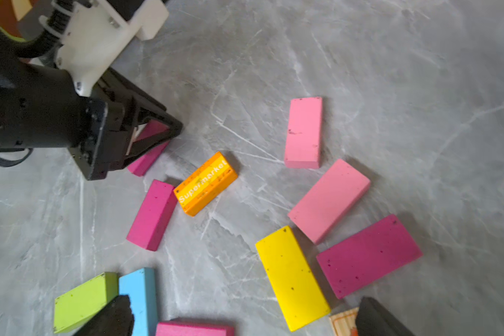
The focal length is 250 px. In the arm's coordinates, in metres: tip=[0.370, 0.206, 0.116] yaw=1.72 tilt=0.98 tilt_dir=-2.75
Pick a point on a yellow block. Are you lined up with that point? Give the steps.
Yellow block: at (291, 277)
Where the gripper would land if it went straight down: (289, 309)
Error right in the image: about 0.003 m
Error up in the image: about 0.019 m
Image right, in the arm's axes = (cos(yaw), sin(yaw)) = (cos(1.72), sin(1.72)) = (-0.149, 0.989)
Image up, in the arm's axes = (-sin(yaw), cos(yaw)) = (-0.989, -0.149)
Move = error right * image right + error up * image up = 0.003 * (-0.149, 0.989) + 0.019 * (-0.989, -0.149) = (-0.019, 0.000) m
Goal = tip + move = (0.370, 0.206) + (-0.019, 0.000) = (0.351, 0.206) m
Length of the move = sqrt((-0.019)^2 + 0.000^2) = 0.019 m
Lined up (within 0.02 m)? 0.019 < 0.02, so yes
